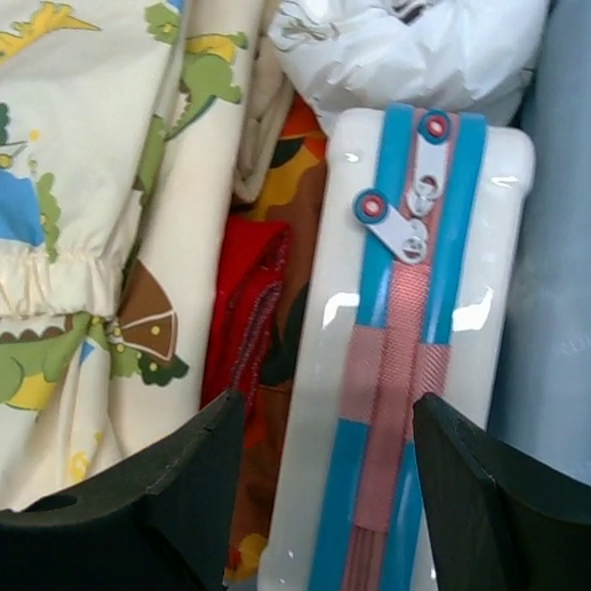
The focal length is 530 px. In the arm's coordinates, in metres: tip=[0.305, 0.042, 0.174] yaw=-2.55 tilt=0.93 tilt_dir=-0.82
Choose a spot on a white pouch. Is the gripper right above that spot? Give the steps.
White pouch: pixel (476, 267)
Where the gripper would land: (354, 393)
Gap right in the picture ≈ 0.045 m
Gap up in the picture ≈ 0.045 m
Picture right, in the arm's axes = (cos(yaw), sin(yaw)) = (cos(-2.55), sin(-2.55)) = (-0.830, -0.558)
Picture up, in the arm's axes = (-sin(yaw), cos(yaw)) = (0.558, -0.830)
Move = gap right × picture right + gap up × picture up = 0.045 × (-0.830, -0.558) + 0.045 × (0.558, -0.830) = (-0.012, -0.062) m
New position = tip + move = (0.305, 0.042) + (-0.012, -0.062) = (0.293, -0.020) m
Distance to move = √((-0.012)² + (-0.062)²) = 0.063 m
Lined up (within 0.02 m)? 0.063 ≥ 0.02, so no
